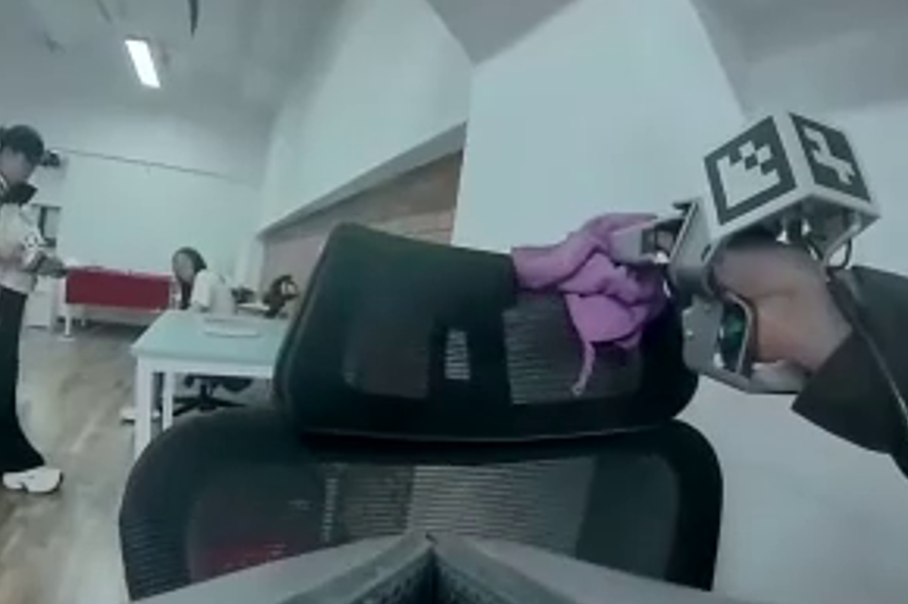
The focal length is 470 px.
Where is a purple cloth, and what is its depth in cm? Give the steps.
Location: (608, 302)
Edge pixels: (577, 228), (625, 347)
Apparent span = √((625 − 577)² + (347 − 228)²) = 128 px
Real span ≈ 11.0 cm
Distance = focal length × real span ÷ apparent span = 470 × 11.0 ÷ 128 = 40.4 cm
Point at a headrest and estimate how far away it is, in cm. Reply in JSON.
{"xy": [414, 342], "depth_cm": 34.1}
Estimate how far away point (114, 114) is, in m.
4.030
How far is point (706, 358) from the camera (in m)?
0.271
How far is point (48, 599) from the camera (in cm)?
109.2
